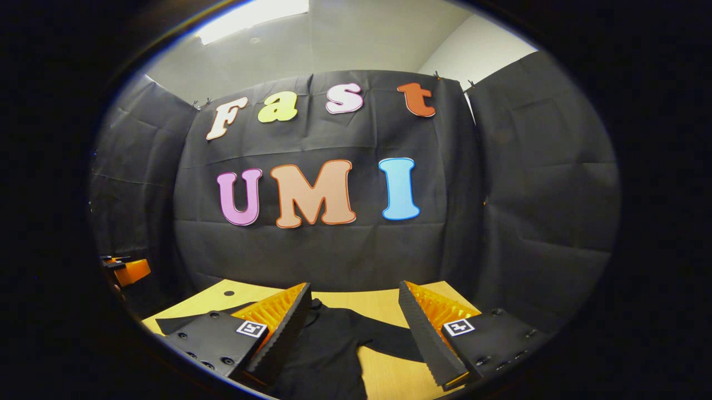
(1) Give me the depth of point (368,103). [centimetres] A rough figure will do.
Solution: 73
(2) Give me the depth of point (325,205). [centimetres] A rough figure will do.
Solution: 75
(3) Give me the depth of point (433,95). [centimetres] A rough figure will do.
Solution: 73
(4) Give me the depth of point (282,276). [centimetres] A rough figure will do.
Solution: 76
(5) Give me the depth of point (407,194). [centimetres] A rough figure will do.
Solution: 75
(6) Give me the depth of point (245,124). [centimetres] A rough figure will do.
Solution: 74
